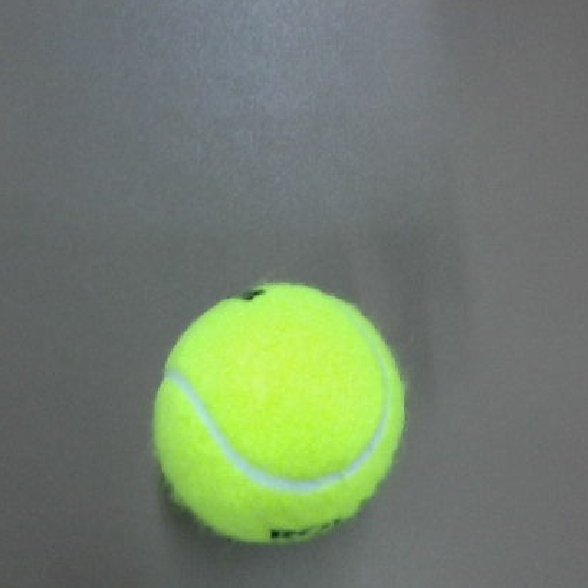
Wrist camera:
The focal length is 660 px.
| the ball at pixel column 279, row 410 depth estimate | 0.153 metres |
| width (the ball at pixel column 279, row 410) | 0.064 metres |
